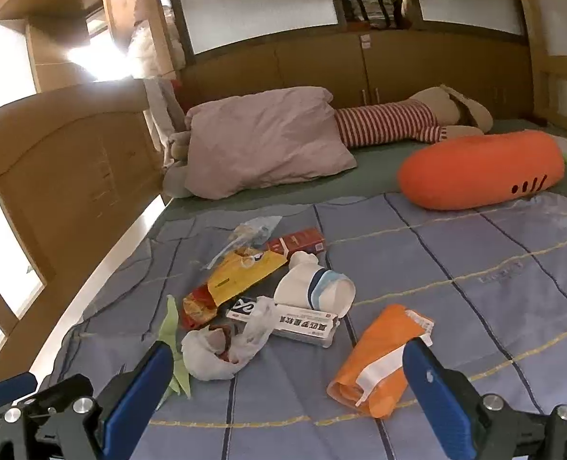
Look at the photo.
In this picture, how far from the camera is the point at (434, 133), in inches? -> 35.9 inches
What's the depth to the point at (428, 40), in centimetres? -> 108.0 centimetres
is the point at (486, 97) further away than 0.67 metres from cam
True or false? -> true
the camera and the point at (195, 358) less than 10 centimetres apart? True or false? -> false
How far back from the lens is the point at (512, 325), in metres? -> 0.264 metres
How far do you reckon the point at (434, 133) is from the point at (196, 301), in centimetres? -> 94.8 centimetres
